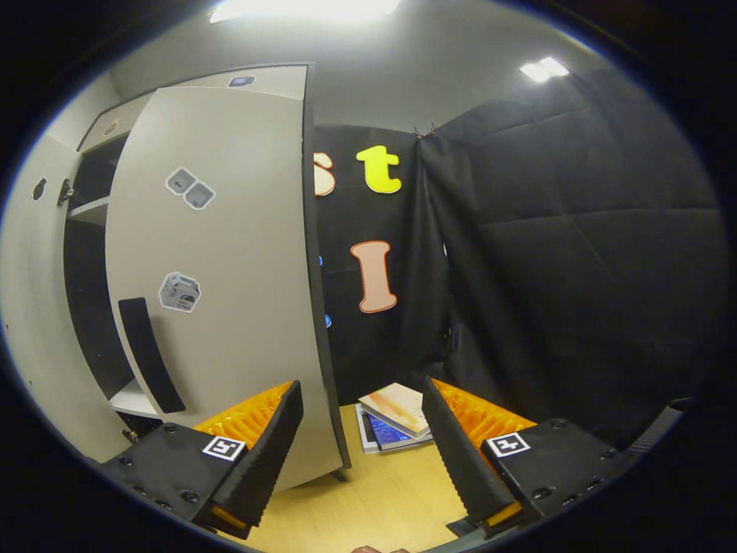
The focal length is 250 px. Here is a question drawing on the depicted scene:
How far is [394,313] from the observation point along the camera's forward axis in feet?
3.136

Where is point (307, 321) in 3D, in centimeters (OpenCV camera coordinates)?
(-8.2, 6.9, 31.4)

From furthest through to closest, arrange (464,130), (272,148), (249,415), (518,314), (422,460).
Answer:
(464,130) > (518,314) > (422,460) > (272,148) > (249,415)

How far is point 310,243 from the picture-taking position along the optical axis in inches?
12.35

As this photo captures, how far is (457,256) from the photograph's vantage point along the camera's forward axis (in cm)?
91.6

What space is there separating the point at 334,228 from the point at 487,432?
2.817 feet

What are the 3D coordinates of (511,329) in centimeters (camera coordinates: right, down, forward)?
(48.2, 19.9, 69.5)

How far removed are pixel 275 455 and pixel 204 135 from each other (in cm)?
37.7

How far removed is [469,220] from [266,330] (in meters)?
0.809

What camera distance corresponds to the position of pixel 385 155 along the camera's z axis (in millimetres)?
1006

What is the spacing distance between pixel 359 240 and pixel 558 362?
2.764 feet

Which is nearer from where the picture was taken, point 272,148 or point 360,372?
point 272,148

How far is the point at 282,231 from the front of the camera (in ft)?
0.956

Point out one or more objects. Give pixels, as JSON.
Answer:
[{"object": "table", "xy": [390, 506]}]

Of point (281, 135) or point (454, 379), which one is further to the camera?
point (454, 379)

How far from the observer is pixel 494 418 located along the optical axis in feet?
0.277

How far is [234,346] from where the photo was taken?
0.259 m

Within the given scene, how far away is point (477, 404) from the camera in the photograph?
0.100m
